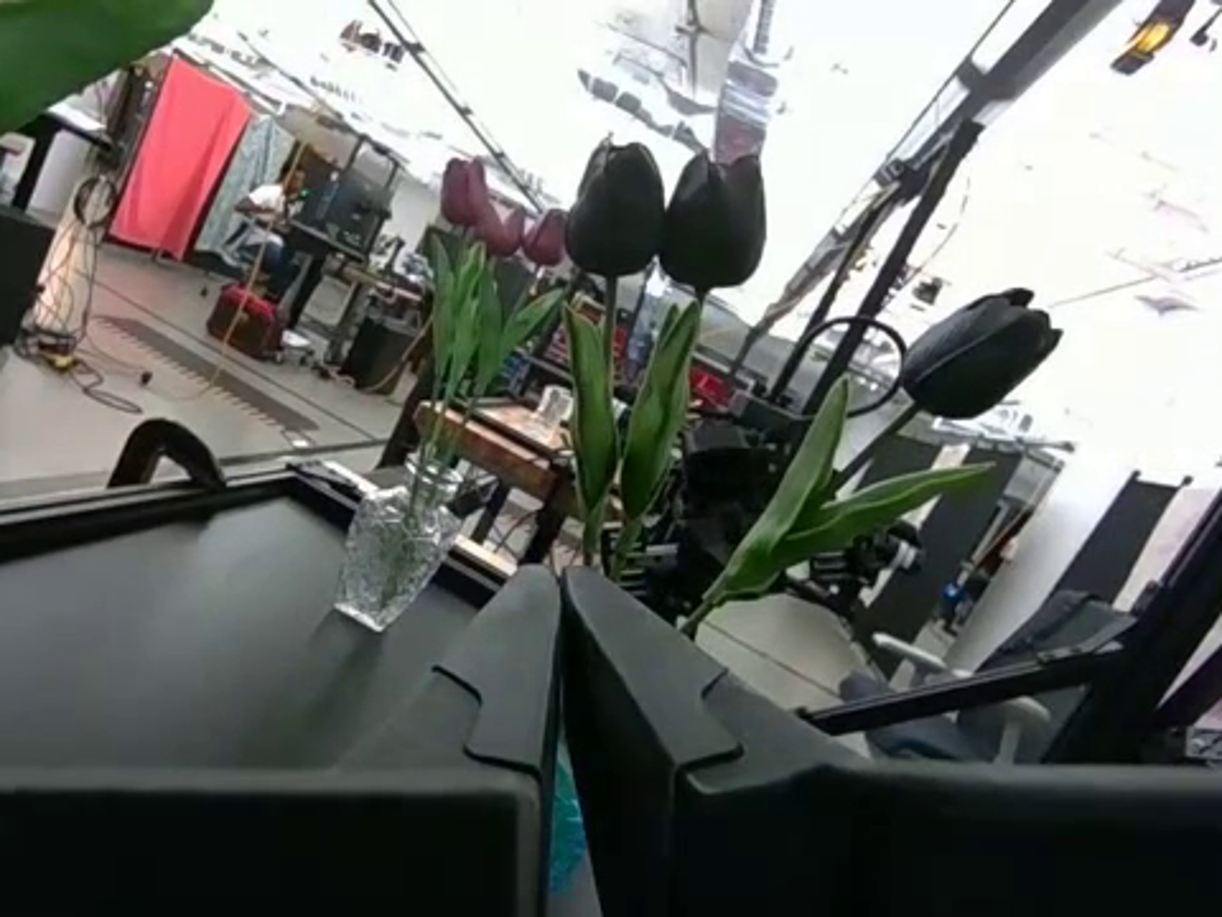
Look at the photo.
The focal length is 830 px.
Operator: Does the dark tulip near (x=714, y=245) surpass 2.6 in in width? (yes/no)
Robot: no
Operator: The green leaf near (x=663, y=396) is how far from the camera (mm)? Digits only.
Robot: 308
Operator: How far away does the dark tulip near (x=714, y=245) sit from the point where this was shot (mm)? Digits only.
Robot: 285
